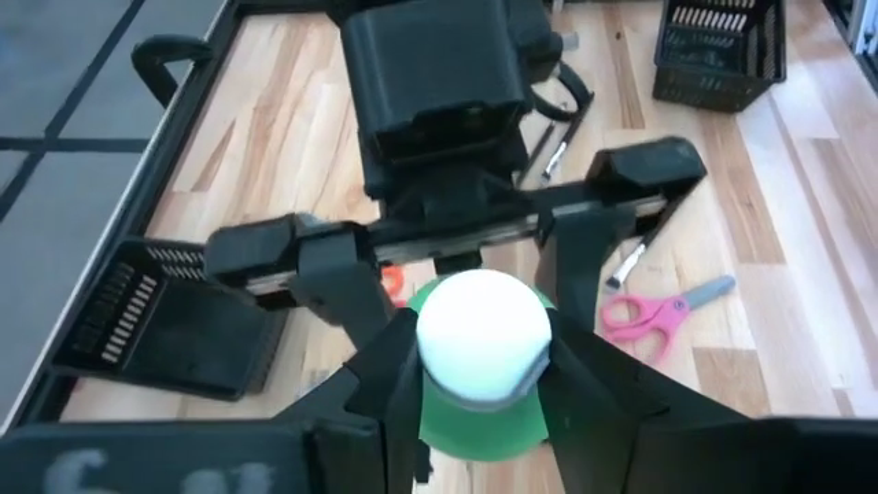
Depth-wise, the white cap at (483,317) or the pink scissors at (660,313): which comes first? white cap
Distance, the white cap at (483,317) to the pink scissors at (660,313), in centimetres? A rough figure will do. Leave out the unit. 31
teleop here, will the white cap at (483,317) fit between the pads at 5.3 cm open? yes
